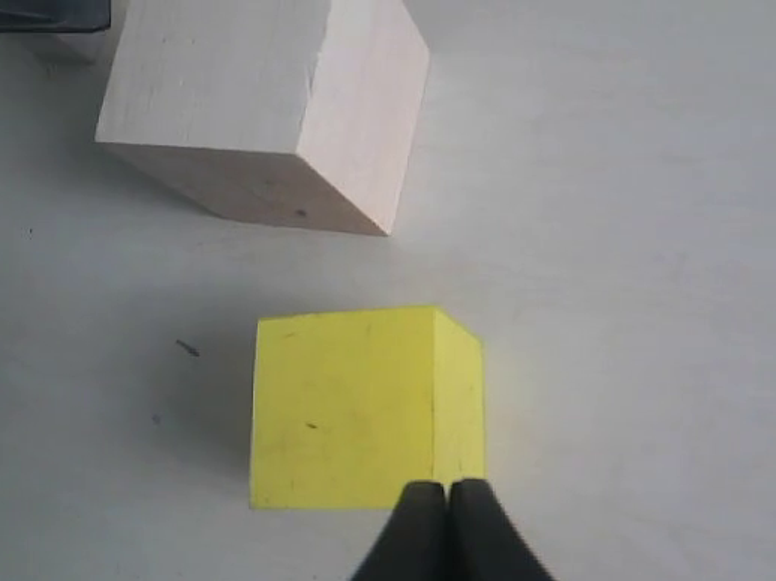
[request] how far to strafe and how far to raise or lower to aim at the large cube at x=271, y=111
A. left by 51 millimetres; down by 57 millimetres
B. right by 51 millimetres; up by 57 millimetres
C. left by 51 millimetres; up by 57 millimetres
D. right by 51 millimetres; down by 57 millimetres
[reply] C
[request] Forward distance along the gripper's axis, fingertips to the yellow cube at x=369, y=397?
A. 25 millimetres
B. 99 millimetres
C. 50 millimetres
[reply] B
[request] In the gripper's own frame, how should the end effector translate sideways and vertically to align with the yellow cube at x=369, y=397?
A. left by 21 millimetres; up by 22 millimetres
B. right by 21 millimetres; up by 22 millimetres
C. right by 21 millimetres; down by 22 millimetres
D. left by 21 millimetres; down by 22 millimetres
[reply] D
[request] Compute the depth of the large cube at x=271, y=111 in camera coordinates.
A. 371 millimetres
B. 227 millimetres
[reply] B
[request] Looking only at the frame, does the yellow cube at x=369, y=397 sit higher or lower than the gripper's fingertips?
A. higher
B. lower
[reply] A
